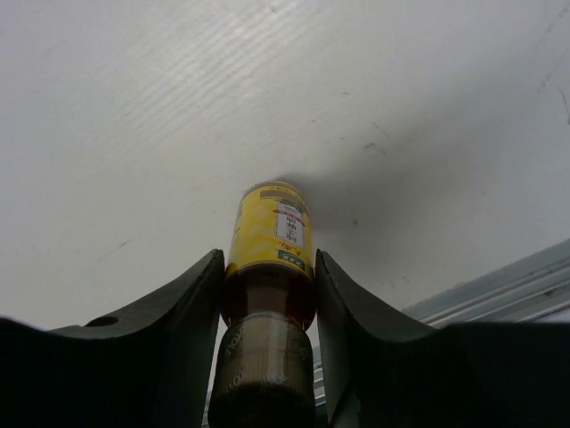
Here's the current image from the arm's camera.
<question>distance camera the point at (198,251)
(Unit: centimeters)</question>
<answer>~27 cm.</answer>
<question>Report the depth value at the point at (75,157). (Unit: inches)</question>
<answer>~10 in.</answer>
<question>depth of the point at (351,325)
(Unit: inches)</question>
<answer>~3 in.</answer>
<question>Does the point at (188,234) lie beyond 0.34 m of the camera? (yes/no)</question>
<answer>No.</answer>
